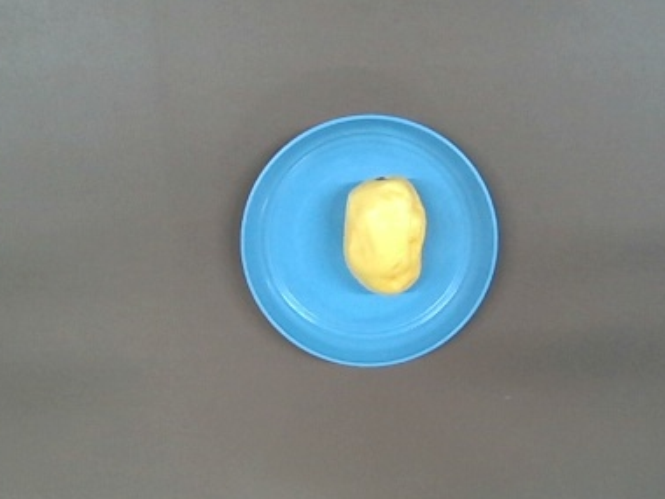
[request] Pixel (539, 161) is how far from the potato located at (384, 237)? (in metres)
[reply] about 0.142 m
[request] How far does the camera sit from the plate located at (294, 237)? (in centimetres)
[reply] about 53.5 cm
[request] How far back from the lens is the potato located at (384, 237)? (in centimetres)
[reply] about 48.7 cm
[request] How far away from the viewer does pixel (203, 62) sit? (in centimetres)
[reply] about 51.8 cm
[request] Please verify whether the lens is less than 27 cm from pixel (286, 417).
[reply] no
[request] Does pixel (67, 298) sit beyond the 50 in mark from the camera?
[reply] no
